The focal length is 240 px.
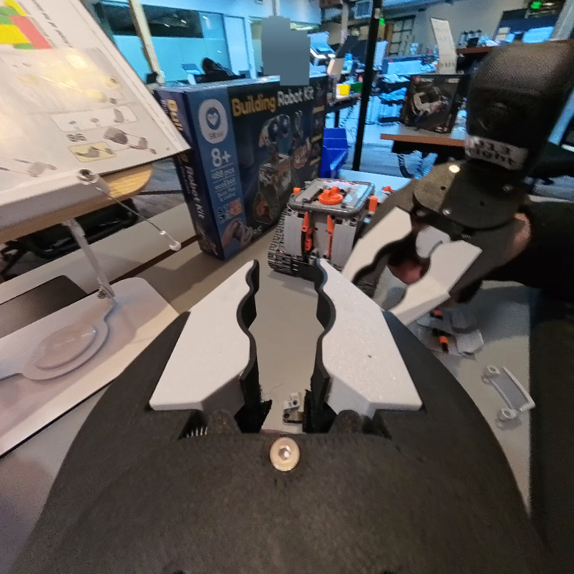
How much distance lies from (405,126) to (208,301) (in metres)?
2.074

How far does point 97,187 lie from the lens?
0.209m

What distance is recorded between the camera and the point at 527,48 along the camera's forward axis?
0.117 meters

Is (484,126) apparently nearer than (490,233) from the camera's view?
Yes

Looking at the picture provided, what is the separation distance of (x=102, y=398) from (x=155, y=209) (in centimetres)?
284.6

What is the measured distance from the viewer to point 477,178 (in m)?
0.186

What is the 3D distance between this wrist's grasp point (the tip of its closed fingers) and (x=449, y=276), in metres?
0.119

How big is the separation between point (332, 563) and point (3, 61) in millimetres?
380

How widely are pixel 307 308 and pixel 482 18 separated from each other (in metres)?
7.264

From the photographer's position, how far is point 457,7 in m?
4.476

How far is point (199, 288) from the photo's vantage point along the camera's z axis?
35.7 centimetres

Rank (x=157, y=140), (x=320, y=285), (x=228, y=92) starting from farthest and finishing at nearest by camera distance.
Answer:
(x=228, y=92), (x=157, y=140), (x=320, y=285)

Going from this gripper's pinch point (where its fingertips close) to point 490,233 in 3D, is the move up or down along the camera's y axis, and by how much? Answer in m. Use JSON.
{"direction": "up", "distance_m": 0.023}

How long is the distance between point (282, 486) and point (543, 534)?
22.4cm

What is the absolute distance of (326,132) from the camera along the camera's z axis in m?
0.693

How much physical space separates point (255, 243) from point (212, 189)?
131 millimetres

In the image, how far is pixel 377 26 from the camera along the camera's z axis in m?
1.131

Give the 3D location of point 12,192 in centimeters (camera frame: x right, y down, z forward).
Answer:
(-19.6, -6.8, 17.2)

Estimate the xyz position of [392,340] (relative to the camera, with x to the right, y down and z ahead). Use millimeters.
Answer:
(35, 18, 80)

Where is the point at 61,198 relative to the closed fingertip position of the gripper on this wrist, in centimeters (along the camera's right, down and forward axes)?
(-18.1, -5.6, 4.2)

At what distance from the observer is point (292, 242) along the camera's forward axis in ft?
1.021

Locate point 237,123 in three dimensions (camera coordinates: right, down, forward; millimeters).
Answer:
(-65, -217, 320)

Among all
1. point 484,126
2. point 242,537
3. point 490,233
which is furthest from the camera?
point 490,233

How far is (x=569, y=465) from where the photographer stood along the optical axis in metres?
0.167

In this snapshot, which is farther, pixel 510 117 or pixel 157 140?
pixel 157 140

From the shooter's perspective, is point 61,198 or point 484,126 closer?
point 484,126

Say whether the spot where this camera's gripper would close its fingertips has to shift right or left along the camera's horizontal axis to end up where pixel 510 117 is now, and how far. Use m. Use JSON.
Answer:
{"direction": "right", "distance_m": 0.124}
